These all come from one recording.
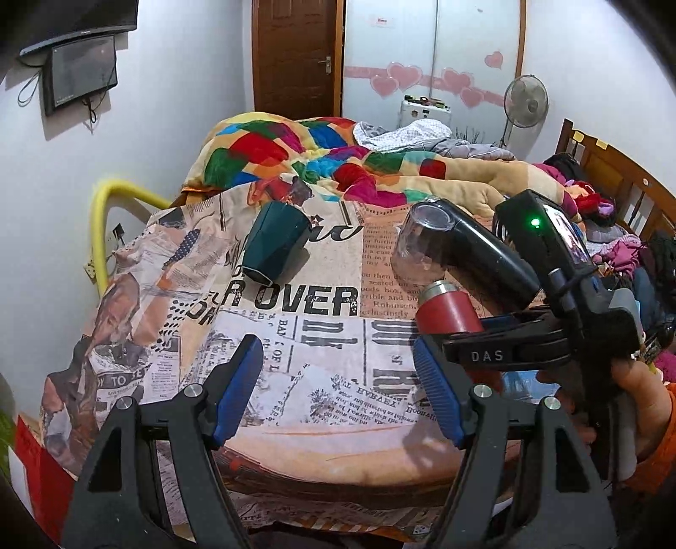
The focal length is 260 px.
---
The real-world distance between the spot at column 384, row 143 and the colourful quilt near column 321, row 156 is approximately 27.0 cm.
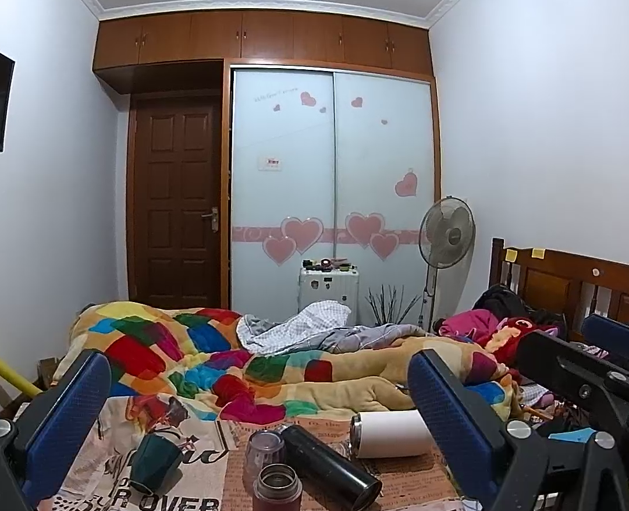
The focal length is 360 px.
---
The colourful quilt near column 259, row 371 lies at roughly 100.9 cm from the camera.
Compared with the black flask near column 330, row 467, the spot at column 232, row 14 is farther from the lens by 163.7 cm.
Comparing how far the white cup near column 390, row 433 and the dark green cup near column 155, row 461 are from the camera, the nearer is the dark green cup.
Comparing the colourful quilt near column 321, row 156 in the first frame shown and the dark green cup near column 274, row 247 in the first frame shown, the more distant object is the colourful quilt.
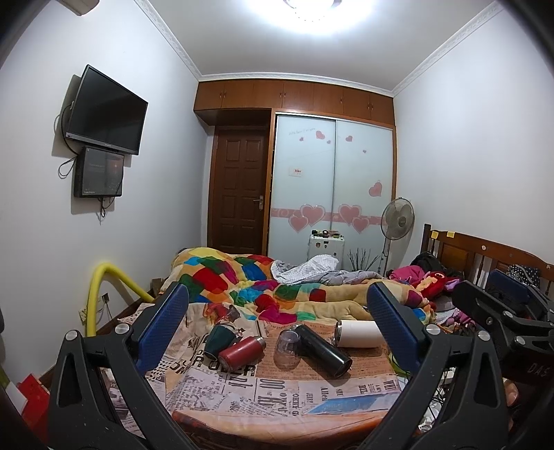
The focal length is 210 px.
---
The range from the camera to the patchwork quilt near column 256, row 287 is 107.7 cm.
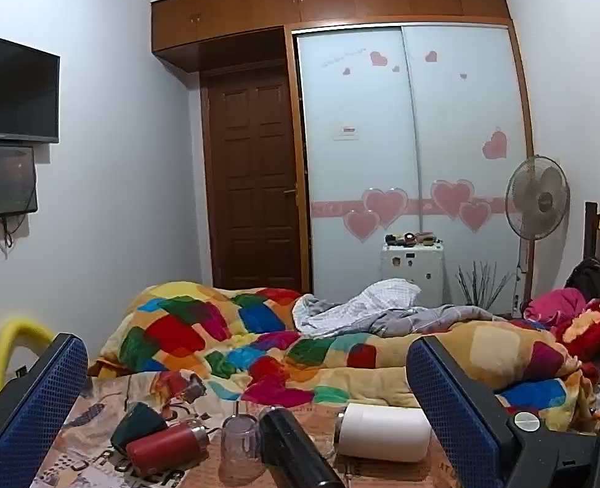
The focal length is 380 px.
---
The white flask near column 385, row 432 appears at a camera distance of 48.0 cm.
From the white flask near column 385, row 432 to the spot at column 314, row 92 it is 217.9 cm.
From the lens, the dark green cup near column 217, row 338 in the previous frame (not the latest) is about 47.1 cm away.
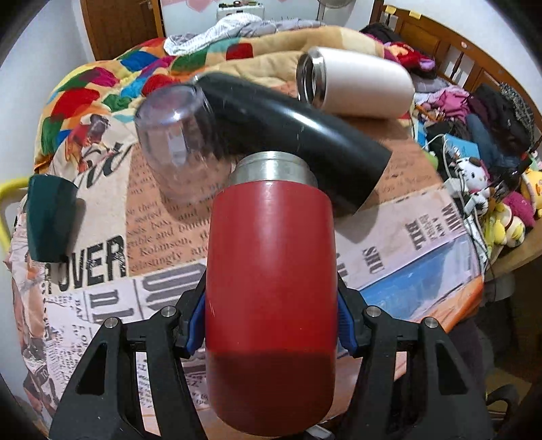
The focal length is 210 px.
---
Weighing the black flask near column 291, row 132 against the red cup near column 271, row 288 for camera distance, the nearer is the red cup.
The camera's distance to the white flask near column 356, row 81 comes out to 16.5 cm.
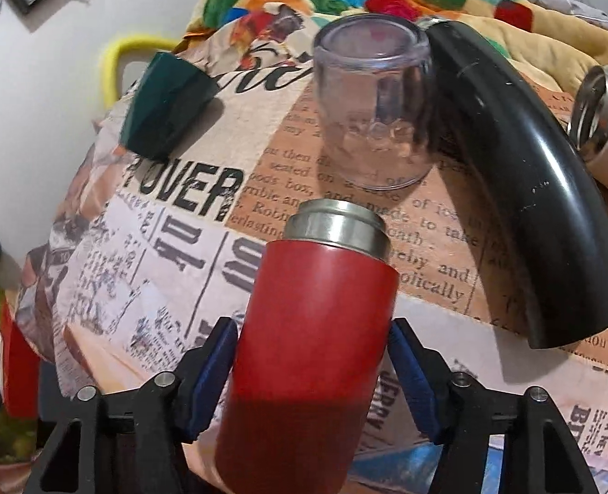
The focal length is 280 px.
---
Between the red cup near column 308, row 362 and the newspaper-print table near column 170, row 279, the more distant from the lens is the newspaper-print table.
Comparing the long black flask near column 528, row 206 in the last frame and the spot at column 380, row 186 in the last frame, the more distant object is the spot at column 380, row 186 in the last frame.
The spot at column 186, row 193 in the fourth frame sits 295.5 cm from the camera.
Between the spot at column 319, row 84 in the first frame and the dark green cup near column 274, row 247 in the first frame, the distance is 257.3 cm.
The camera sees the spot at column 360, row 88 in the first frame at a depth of 166.3 cm.
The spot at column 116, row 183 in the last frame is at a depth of 37.2 cm.
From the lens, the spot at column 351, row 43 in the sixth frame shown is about 9.9 cm away.
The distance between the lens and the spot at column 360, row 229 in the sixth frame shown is 10.1 cm.
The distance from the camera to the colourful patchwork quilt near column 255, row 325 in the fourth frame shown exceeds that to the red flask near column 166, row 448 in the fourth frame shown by 76.9 cm.
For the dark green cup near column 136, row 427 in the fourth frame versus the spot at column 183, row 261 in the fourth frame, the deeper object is the spot at column 183, row 261 in the fourth frame.
